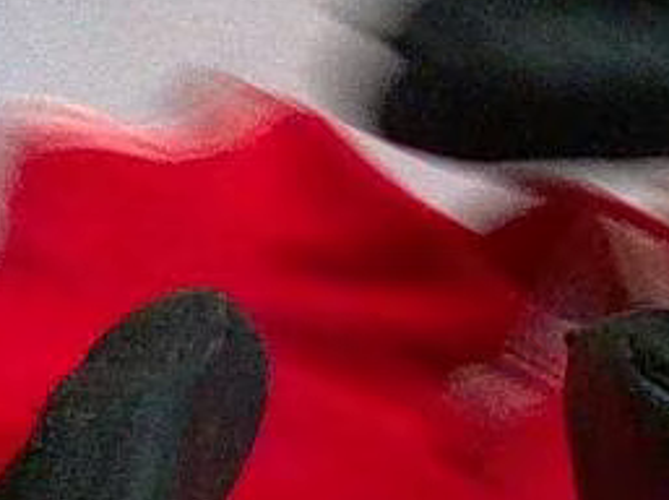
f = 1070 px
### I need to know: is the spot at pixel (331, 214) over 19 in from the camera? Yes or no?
No

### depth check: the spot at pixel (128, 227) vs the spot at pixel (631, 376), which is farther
The spot at pixel (128, 227)

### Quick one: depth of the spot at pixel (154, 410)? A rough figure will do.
3 in

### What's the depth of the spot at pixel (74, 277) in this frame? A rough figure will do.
11 in

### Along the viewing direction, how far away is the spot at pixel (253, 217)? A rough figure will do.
12 in

